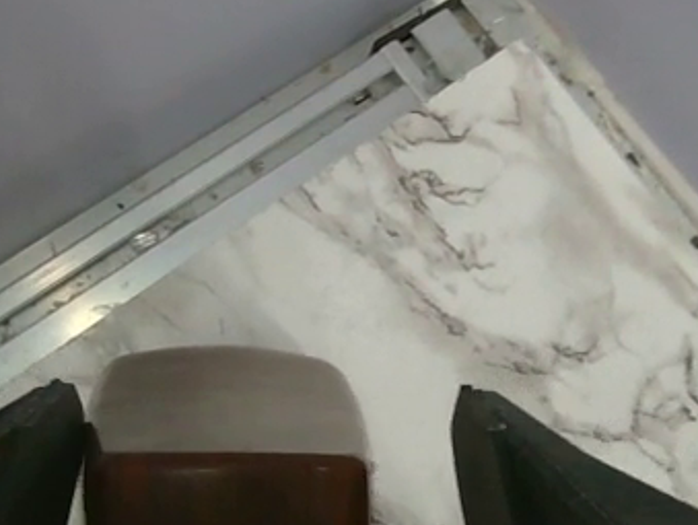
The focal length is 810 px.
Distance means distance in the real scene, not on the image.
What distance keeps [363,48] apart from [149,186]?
0.379 feet

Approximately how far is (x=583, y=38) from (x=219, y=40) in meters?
0.169

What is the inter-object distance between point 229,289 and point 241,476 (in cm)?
21.3

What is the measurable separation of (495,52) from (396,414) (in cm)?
16.8

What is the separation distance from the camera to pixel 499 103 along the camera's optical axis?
1.164 feet

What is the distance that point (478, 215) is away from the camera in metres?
0.339

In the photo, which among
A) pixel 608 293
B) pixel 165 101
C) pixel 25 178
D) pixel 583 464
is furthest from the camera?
pixel 608 293

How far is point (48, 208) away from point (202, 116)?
0.243 feet

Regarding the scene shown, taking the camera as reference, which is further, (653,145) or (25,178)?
(653,145)

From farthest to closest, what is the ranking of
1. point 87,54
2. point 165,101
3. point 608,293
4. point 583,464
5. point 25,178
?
1. point 608,293
2. point 165,101
3. point 25,178
4. point 87,54
5. point 583,464

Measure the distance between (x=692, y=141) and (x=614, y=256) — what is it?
61 millimetres

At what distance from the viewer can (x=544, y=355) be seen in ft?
1.076

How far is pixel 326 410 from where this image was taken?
0.397 ft

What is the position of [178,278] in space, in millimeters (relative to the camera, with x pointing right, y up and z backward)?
(-67, -7, -311)

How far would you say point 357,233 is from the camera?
1.079ft

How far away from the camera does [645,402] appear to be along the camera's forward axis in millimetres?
330

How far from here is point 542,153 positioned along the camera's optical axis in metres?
0.352

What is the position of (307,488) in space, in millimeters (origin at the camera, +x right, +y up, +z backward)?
(-6, -30, -106)

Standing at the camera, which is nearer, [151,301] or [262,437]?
[262,437]

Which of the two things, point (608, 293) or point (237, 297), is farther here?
point (608, 293)

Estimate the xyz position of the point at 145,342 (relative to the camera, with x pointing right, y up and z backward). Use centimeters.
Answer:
(-7.8, -3.1, -30.2)

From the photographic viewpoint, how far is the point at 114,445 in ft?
0.349

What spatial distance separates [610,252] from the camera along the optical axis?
34.5 cm
